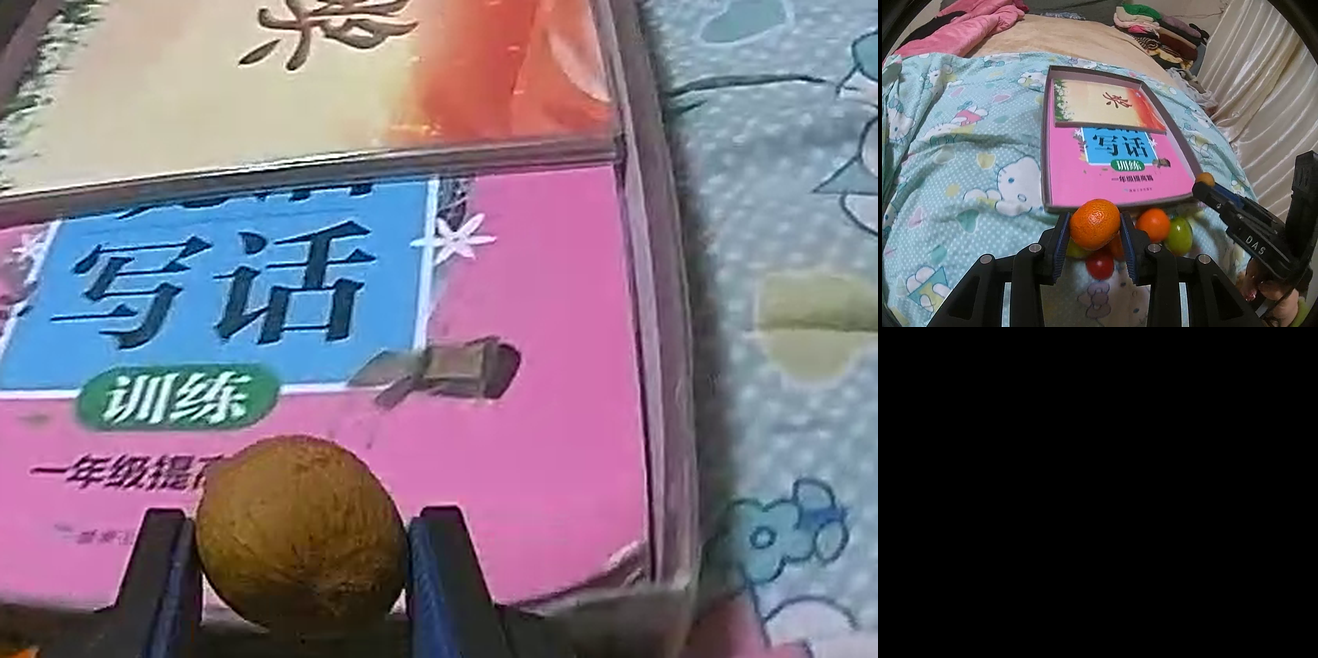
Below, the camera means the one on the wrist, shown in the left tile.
Query: The small brown fruit at [300, 533] is how far from the camera?
Result: 10.9 cm
Query: How wide must the gripper open to fit around the small brown fruit at [300, 533]?
Result: 2.5 cm
